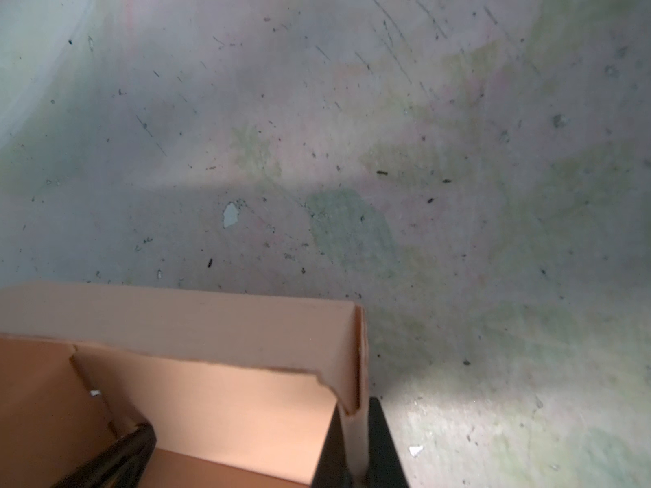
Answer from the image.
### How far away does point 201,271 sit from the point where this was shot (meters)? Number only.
0.162

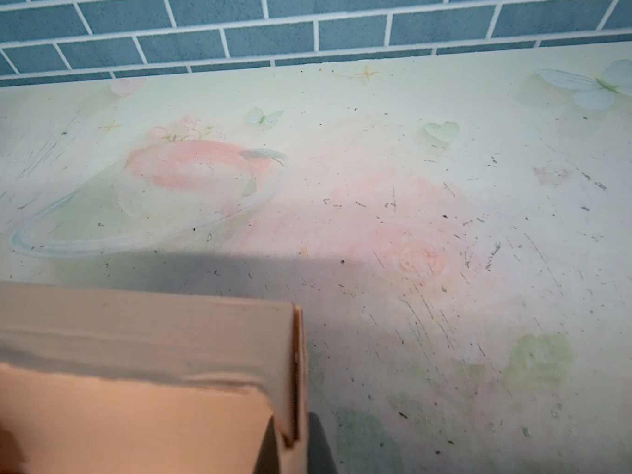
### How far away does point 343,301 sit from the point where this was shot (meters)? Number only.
0.233

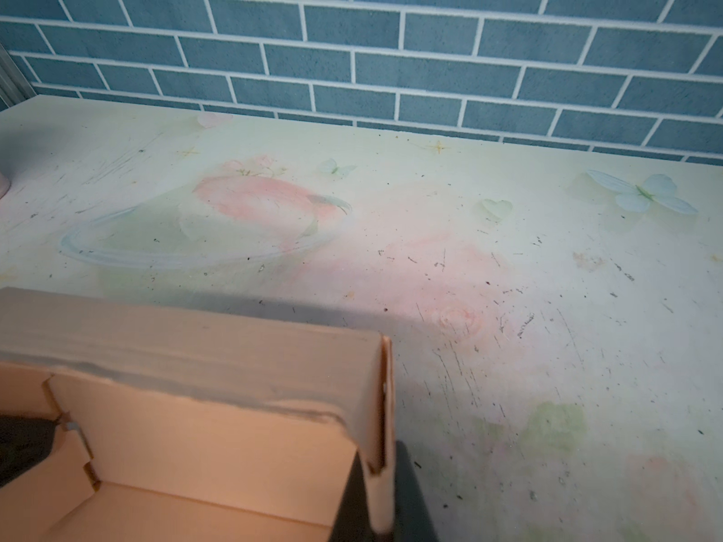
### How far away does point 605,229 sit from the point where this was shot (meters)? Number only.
0.321

